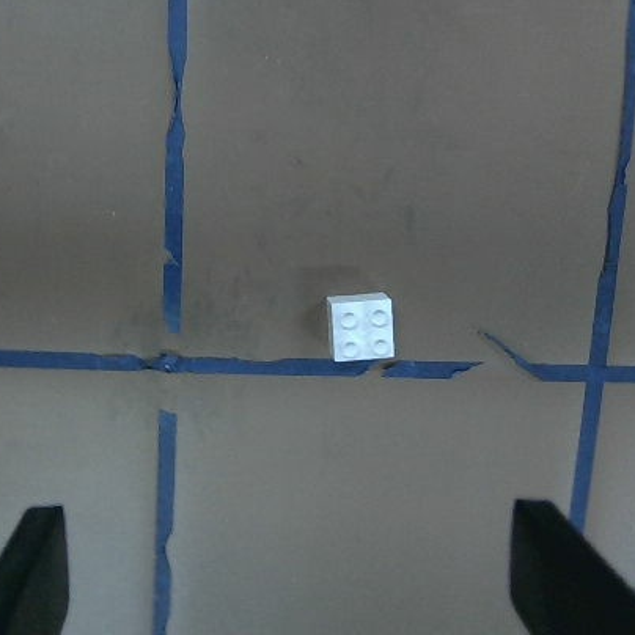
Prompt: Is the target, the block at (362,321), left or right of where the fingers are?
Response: right

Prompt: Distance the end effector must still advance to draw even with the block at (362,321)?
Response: approximately 0.225 metres

